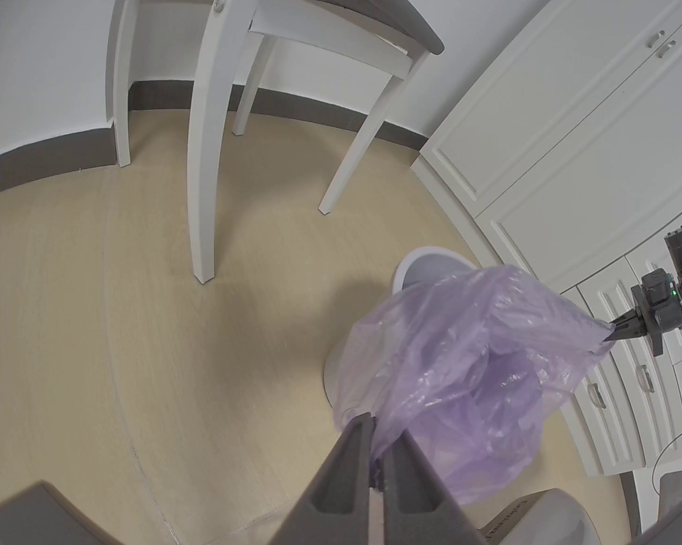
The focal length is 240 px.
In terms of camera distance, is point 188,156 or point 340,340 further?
point 340,340

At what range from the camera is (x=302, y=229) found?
0.547 metres

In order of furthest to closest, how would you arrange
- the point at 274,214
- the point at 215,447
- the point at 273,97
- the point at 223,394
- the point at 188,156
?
the point at 273,97 > the point at 274,214 > the point at 223,394 > the point at 215,447 > the point at 188,156

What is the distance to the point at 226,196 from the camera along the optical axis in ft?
1.657

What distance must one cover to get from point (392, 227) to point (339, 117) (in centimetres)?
56.8

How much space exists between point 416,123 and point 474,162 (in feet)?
1.517

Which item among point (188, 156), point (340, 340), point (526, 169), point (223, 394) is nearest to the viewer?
point (188, 156)

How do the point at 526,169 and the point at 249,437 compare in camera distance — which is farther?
the point at 526,169

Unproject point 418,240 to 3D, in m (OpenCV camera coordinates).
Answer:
(0.242, -0.104, 0.735)

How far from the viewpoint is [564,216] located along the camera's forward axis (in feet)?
1.858

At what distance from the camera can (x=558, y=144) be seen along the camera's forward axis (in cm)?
53.6

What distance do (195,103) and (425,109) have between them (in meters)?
1.189

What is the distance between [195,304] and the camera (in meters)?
0.358

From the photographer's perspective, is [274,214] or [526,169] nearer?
[274,214]

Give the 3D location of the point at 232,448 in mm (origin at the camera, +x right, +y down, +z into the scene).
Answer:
(-154, 232, 267)

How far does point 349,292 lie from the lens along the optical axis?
503 millimetres

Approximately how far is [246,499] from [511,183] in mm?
1049

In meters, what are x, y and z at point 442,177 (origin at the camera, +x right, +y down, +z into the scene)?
(0.408, -0.397, 0.912)

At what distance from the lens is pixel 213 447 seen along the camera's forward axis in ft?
0.846

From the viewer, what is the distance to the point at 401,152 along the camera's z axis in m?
1.124

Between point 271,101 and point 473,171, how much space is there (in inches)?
30.28

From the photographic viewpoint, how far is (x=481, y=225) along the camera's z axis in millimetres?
811

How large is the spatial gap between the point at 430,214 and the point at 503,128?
0.421 m
